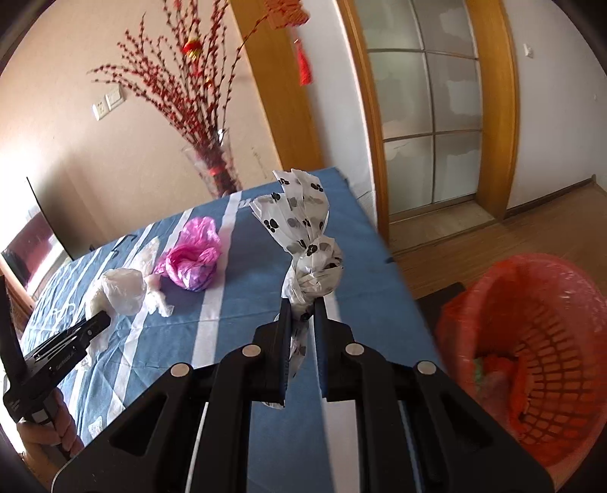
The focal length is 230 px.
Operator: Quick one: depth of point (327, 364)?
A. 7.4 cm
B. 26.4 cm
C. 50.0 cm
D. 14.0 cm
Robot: A
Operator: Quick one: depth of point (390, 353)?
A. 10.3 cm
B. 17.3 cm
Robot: B
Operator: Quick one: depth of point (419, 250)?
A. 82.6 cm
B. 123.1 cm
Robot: B
